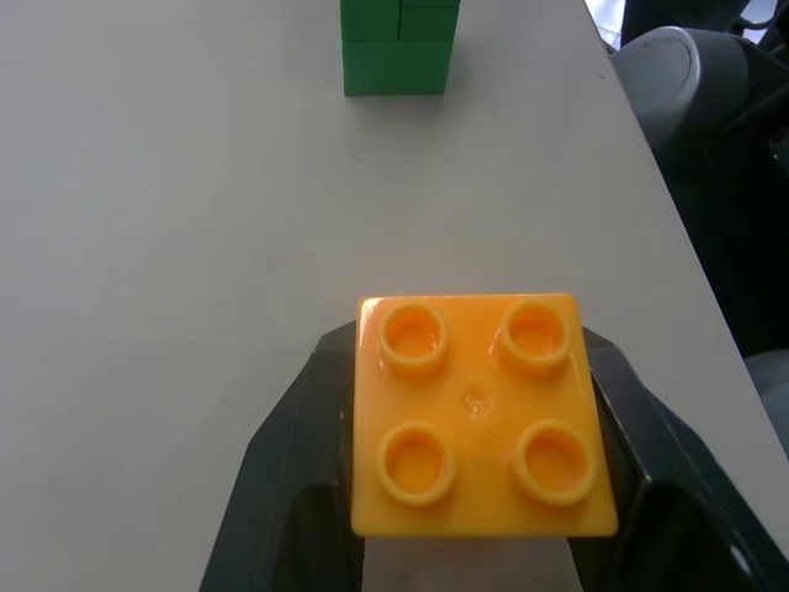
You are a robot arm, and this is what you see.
1. Using a heat-style depth colormap where near is light and far is dark, would the orange-yellow cube at column 477, row 440 or the green cube at column 376, row 67 be the lighter patch? Choose the orange-yellow cube at column 477, row 440 or the green cube at column 376, row 67.
A) the green cube B) the orange-yellow cube
B
2. If a cord tied at the lens exactly reached the orange-yellow cube at column 477, row 440, would it be too short for the green cube at column 376, row 67?
A) yes B) no
A
